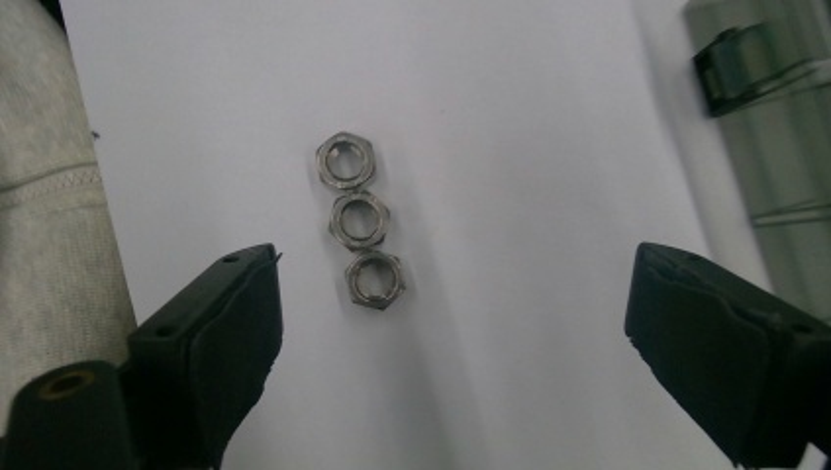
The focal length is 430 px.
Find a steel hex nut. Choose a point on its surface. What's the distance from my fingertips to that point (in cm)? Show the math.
Where the fingertips would meet: pixel (448, 259), depth ≈ 11.2 cm
Steel hex nut: pixel (371, 300), depth ≈ 15.8 cm
Forward = object depth − fingertip depth = 15.8 − 11.2 = 4.6 cm
Right of the fingertips ≈ -2.5 cm
Down from the fingertips ≈ 1.8 cm
Total distance = √(forward² + right² + down²) = √(4.6² + (-2.5)² + 1.8²) = 5.5 cm
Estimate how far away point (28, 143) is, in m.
0.191
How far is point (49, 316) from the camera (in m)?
0.177
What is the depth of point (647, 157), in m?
0.178
